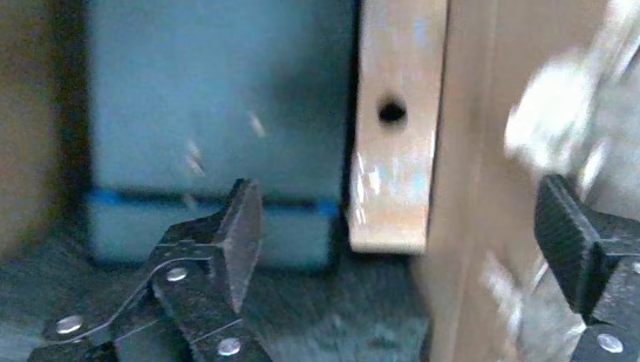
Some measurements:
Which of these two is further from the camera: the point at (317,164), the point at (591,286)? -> The point at (317,164).
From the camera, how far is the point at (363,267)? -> 34 cm.
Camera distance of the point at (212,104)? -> 33 cm.
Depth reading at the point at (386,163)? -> 31 cm.
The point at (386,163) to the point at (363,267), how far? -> 8 cm.
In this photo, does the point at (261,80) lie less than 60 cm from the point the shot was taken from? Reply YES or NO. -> YES.
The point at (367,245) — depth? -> 33 cm.
